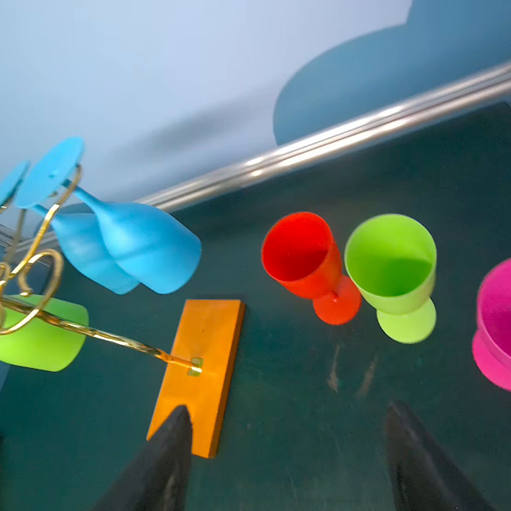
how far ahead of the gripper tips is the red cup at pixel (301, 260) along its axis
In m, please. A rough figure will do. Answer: 0.29m.
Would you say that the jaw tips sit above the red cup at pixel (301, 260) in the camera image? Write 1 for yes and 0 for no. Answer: 0.
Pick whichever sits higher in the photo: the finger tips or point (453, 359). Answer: Point (453, 359).
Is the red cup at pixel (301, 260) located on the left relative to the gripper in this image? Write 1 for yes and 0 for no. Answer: 0
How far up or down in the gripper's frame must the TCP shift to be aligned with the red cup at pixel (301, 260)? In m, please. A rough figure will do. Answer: 0.11m down.
